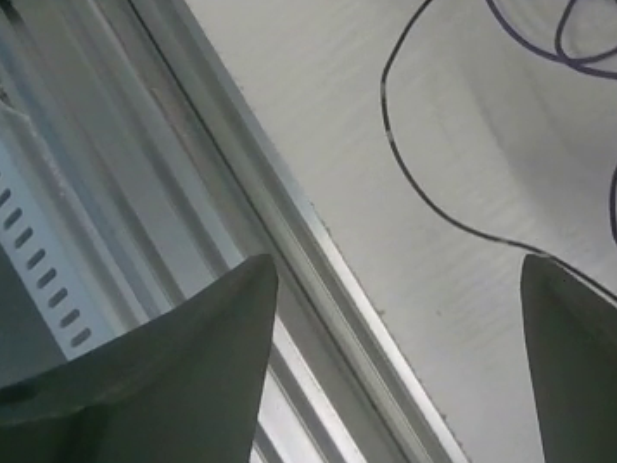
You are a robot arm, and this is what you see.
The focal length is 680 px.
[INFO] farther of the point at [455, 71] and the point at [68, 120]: the point at [68, 120]
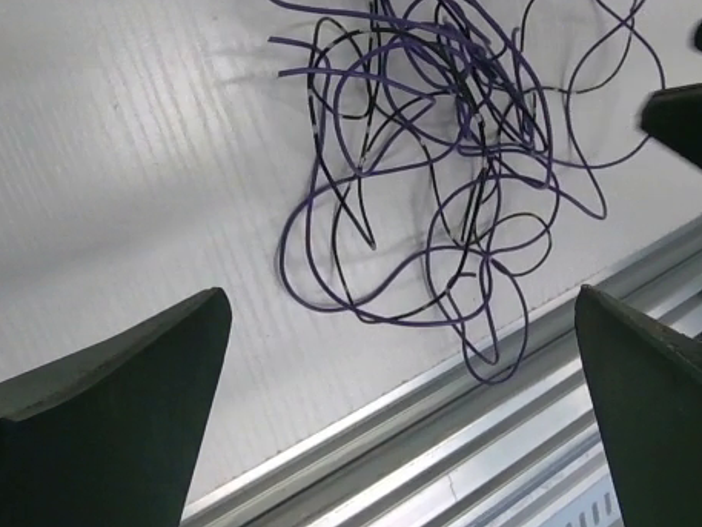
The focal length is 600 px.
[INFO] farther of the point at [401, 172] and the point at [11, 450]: the point at [401, 172]
